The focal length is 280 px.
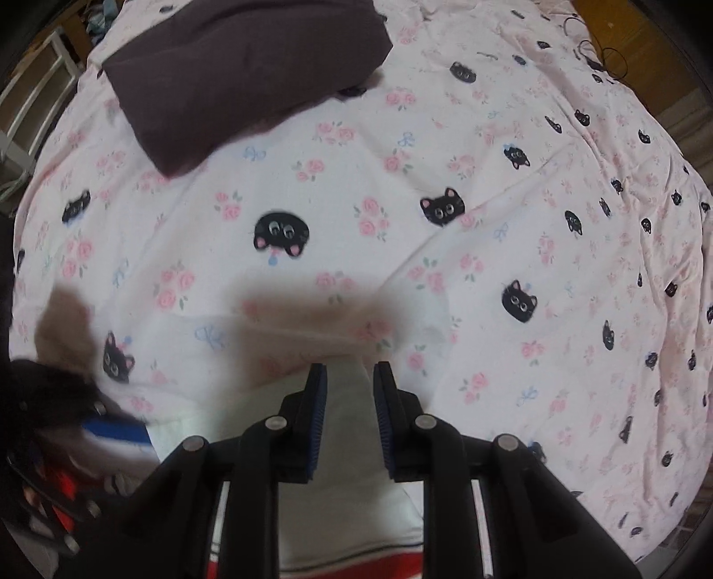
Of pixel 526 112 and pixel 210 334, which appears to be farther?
pixel 526 112

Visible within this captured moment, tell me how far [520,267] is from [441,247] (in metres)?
0.070

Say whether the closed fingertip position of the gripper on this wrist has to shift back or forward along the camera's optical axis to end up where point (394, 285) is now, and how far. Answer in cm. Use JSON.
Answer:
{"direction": "forward", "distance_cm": 2.9}

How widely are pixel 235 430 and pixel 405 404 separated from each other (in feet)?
0.316

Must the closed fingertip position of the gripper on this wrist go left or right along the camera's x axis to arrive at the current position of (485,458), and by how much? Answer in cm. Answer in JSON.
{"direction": "right", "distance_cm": 3.9}

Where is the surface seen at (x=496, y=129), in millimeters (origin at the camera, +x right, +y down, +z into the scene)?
(142, -164, 200)

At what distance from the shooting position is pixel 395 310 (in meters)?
0.155

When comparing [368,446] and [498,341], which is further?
[498,341]

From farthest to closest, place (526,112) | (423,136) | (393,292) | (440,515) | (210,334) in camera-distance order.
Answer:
(526,112), (423,136), (393,292), (210,334), (440,515)

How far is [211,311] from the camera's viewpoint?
0.135 meters

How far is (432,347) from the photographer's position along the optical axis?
158mm

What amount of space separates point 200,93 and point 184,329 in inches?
5.54

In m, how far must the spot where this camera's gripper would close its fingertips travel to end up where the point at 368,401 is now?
0.026

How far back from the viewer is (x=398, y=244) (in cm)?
16.3

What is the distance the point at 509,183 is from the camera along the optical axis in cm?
18.8

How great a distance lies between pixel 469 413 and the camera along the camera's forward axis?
6.15 inches

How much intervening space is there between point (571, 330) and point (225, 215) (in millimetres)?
274

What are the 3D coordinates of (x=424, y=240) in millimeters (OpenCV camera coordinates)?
(47, -37, 167)

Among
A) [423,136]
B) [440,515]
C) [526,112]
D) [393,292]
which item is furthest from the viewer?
[526,112]

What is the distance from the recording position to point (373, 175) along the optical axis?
167 millimetres

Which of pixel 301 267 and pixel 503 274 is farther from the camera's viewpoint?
pixel 503 274

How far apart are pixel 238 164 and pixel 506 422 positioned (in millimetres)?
256

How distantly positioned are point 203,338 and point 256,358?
0.032m

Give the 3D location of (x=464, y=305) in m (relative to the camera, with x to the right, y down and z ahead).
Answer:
(0.075, 0.004, 0.167)

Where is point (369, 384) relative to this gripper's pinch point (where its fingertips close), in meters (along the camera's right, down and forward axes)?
(0.010, 0.010, 0.016)

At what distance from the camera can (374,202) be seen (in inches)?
6.43

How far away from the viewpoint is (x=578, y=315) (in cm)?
18.0
